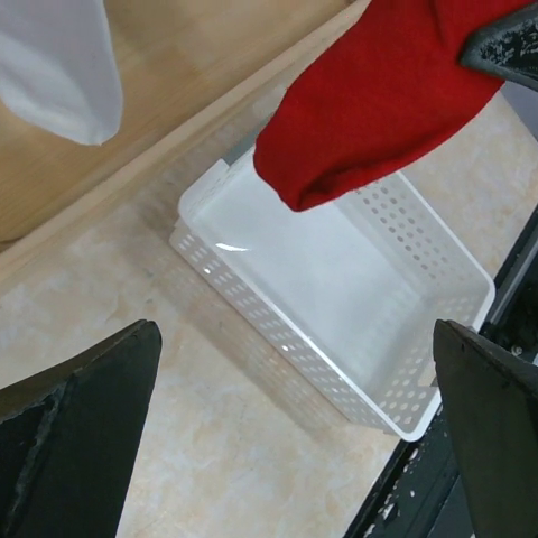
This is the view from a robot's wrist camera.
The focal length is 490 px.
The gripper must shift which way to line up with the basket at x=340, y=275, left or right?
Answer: right
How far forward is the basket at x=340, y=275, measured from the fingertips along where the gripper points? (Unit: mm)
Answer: around 256 mm
